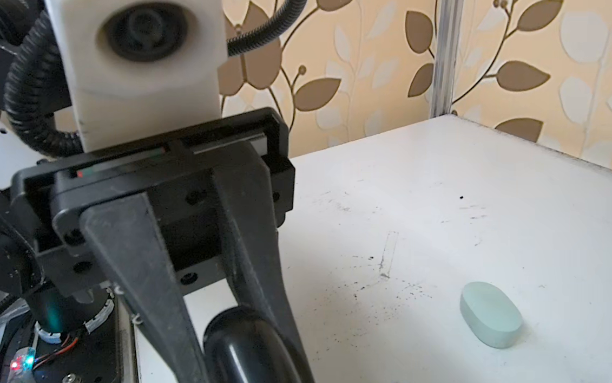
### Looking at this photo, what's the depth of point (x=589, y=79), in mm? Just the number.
604

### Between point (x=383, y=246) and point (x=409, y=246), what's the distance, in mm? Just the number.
32

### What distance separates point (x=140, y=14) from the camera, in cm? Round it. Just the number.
8

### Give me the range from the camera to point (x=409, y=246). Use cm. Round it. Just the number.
45

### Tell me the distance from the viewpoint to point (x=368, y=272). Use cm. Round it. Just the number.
42

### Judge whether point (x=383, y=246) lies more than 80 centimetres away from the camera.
No.

